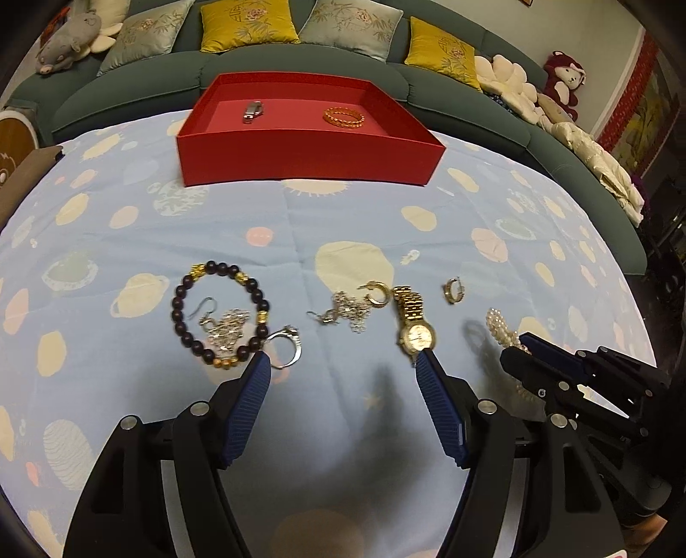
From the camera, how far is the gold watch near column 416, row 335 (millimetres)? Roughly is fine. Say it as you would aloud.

one hundred fifty-three millimetres

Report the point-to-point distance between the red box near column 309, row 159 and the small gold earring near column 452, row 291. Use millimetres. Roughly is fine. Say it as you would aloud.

one hundred fifty-five millimetres

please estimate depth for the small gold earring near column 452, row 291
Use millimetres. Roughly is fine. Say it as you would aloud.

one hundred eighty-seven millimetres

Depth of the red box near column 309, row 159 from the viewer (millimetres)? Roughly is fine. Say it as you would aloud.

two hundred one millimetres

